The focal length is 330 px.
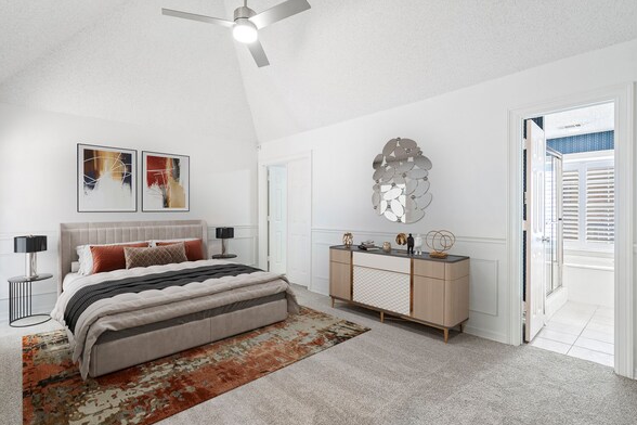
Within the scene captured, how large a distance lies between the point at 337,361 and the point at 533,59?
333cm

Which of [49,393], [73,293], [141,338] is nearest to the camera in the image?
[49,393]

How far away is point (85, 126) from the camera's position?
14.8 ft

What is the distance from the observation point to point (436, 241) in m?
3.97

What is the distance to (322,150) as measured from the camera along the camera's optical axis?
530 cm

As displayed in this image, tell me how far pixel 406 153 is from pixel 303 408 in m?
3.11

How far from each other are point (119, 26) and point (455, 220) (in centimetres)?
451

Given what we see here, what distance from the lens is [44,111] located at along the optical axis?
4.21m

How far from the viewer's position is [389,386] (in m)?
2.54

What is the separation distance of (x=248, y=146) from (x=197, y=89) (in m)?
1.49

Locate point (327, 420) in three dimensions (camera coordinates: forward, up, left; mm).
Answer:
(2128, -1324, -57)

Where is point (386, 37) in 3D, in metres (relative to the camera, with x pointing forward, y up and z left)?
(3.57, 1.87, -0.72)

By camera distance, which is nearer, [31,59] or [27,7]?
[27,7]

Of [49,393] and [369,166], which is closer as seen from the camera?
[49,393]

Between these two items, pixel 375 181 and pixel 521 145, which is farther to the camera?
pixel 375 181

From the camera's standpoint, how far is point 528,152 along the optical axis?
11.2ft

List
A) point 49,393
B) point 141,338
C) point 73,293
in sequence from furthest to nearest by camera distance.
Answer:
point 73,293, point 141,338, point 49,393

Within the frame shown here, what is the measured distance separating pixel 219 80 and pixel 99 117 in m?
1.78

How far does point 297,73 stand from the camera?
15.1ft

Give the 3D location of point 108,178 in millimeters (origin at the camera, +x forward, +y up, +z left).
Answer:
(4691, 491, 3005)

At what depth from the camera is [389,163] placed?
4.42 m

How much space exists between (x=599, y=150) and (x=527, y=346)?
3484 millimetres

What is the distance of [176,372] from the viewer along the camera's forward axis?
8.87 ft
